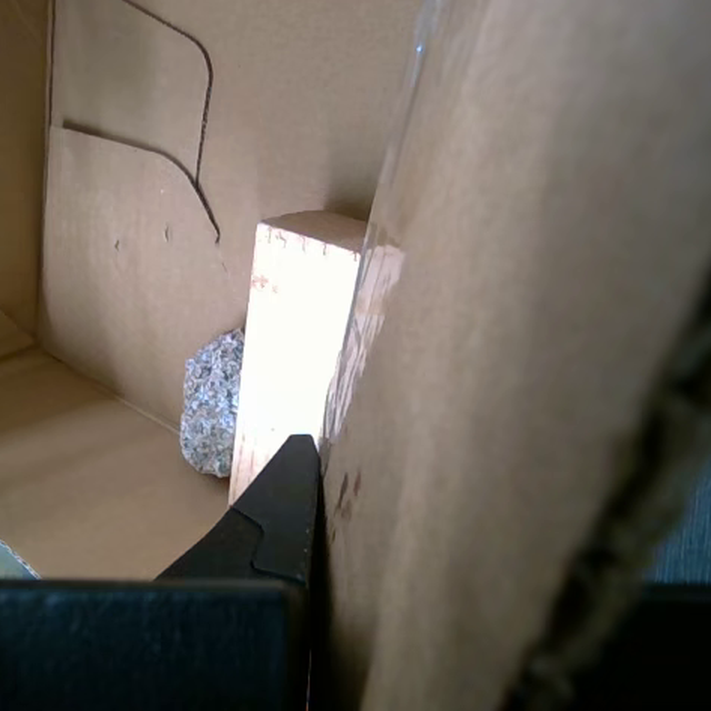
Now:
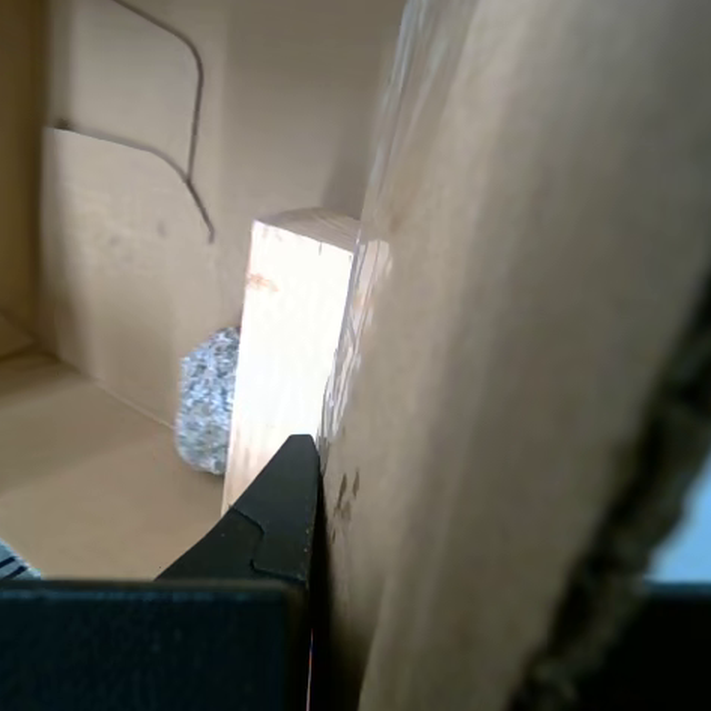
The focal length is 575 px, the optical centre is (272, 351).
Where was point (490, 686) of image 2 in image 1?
on the gripper
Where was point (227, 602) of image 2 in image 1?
on the gripper
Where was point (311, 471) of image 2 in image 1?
on the gripper
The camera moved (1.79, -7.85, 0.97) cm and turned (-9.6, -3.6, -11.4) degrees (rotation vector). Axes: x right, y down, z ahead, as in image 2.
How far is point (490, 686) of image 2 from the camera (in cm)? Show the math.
Same point in image 1: it moves with the camera, so can't triangulate
Estimated depth ≈ 4.1 cm
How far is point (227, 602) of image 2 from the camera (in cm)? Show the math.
Same point in image 1: it moves with the camera, so can't triangulate
Estimated depth ≈ 3.2 cm
